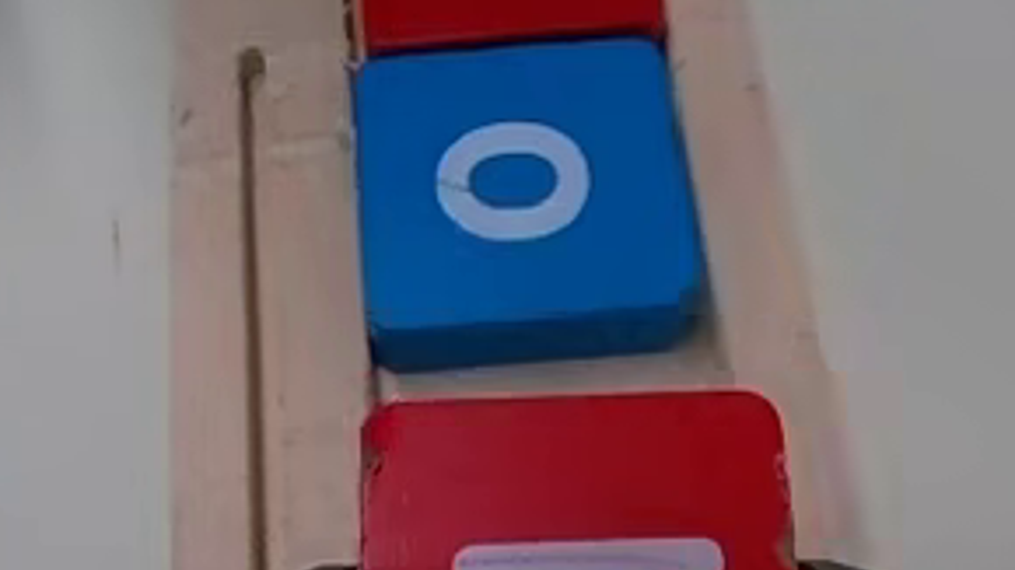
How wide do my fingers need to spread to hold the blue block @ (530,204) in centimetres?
approximately 2.8 cm
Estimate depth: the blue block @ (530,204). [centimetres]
approximately 11.5 cm
